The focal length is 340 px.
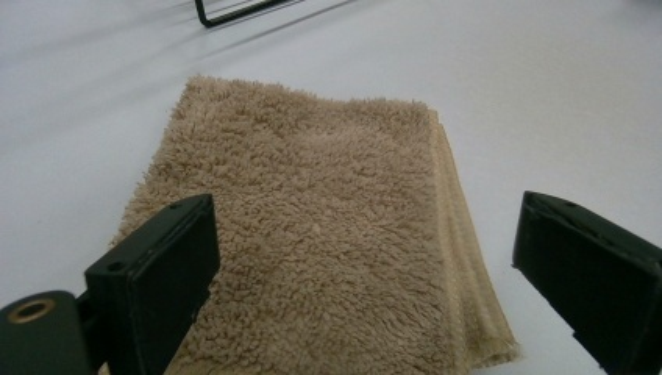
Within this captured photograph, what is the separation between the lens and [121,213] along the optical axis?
137mm

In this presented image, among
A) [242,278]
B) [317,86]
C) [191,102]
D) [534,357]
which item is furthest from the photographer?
[317,86]

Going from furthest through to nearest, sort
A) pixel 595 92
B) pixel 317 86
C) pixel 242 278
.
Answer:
pixel 595 92
pixel 317 86
pixel 242 278

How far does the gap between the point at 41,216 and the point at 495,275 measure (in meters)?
0.19

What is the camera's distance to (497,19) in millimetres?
268

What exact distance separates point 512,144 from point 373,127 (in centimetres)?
8.7

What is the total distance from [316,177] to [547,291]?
0.09 meters

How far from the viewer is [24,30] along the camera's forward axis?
193 mm

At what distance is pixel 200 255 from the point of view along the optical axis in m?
0.08

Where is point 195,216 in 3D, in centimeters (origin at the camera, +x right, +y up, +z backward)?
(-3.1, -0.7, -7.8)

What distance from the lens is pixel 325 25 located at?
233mm

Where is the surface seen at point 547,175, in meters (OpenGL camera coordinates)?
(0.115, 0.006, -0.178)

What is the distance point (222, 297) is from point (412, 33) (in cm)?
22.2

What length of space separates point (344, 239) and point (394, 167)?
4.2 centimetres

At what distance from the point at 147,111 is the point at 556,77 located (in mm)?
259

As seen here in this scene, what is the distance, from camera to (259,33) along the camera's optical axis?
218mm

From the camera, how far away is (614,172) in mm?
186

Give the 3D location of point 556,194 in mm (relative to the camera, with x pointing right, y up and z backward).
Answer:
(116, -4, -171)

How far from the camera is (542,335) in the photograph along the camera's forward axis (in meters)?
0.13

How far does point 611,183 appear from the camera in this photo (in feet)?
0.59

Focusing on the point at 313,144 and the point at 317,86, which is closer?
the point at 313,144

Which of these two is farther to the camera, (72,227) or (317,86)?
(317,86)

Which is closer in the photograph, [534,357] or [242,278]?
[242,278]
